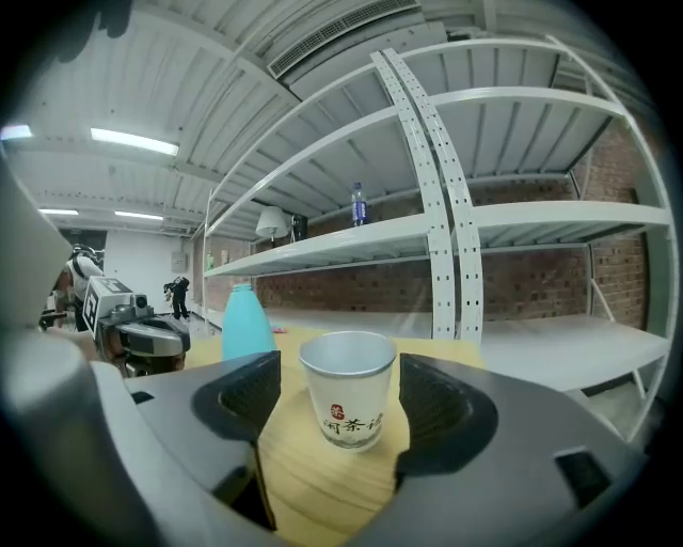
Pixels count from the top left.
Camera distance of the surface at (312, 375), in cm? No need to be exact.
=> I'd estimate 10 cm.
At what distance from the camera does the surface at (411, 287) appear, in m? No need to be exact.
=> About 0.96 m.
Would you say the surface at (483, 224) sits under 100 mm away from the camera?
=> No
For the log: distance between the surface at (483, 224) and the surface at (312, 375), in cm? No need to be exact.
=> My estimate is 43 cm.
